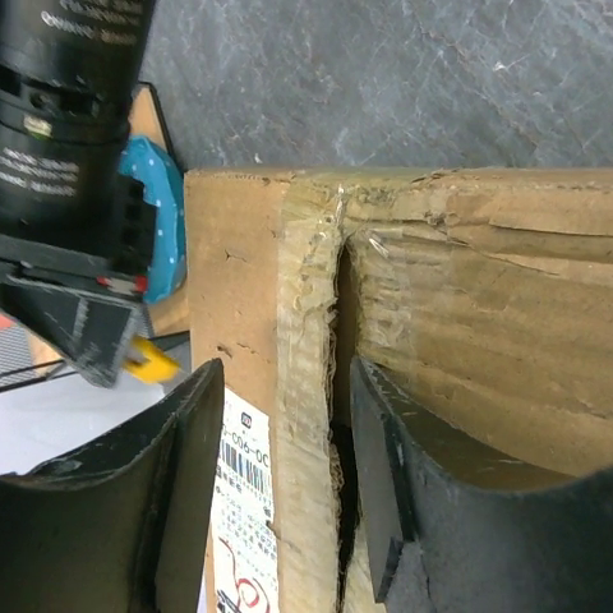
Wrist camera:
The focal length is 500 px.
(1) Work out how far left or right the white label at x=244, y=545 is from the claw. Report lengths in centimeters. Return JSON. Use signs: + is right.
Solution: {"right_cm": -2.0}
